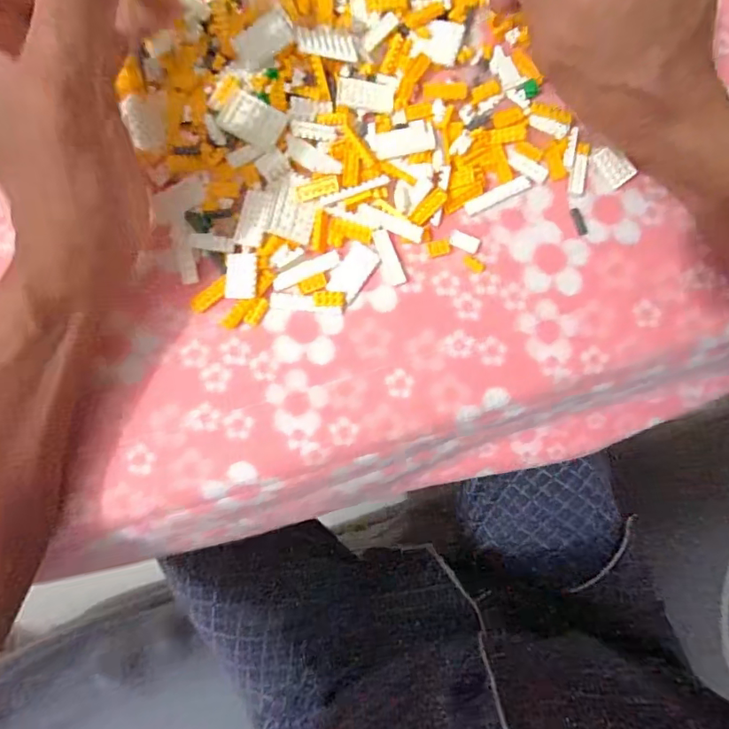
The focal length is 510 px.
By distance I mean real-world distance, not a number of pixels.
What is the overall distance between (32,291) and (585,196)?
28.1cm

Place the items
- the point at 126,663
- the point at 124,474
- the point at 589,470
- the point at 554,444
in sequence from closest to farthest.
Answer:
the point at 124,474 < the point at 554,444 < the point at 589,470 < the point at 126,663

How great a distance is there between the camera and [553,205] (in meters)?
0.29

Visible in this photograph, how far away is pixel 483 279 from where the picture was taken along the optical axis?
0.28m

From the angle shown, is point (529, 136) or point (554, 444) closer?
point (529, 136)

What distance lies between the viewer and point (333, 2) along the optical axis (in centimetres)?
29.5

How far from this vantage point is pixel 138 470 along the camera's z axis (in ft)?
0.90

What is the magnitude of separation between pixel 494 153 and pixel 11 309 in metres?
0.25

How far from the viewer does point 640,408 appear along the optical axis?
0.40 meters

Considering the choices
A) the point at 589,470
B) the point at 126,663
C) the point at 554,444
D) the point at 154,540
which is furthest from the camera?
the point at 126,663

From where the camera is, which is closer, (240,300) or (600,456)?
(240,300)

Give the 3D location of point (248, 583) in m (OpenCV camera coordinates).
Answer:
(-0.101, 0.192, 0.448)

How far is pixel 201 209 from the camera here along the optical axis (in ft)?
0.93

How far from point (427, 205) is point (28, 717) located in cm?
63.3

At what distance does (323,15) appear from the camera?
291 millimetres

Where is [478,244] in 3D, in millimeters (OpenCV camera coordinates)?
(65, -68, 282)

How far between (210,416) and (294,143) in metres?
0.16

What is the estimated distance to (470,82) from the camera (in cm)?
29.3

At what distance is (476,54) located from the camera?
0.964 ft

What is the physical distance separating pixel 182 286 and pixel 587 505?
0.38m

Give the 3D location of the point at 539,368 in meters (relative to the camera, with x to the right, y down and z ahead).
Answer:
(0.098, 0.002, 0.278)

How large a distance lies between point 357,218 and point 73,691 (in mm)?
601

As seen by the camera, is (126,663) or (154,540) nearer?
(154,540)
